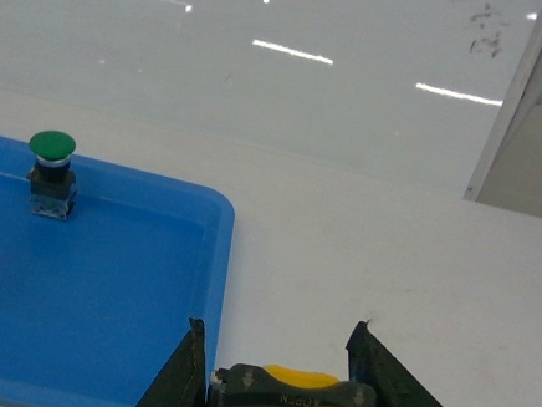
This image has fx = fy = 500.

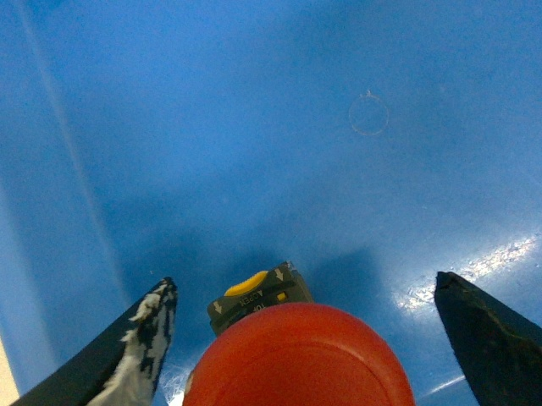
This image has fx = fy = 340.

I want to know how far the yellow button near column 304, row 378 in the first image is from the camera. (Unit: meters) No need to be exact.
0.09 m.
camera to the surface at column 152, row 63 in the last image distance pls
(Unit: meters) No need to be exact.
0.13 m.
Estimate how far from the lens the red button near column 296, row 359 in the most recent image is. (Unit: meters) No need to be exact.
0.06 m.
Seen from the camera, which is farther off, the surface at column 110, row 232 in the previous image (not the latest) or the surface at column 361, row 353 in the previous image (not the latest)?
The surface at column 110, row 232 in the previous image (not the latest).
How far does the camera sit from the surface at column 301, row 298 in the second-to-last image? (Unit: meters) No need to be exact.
0.46 m.
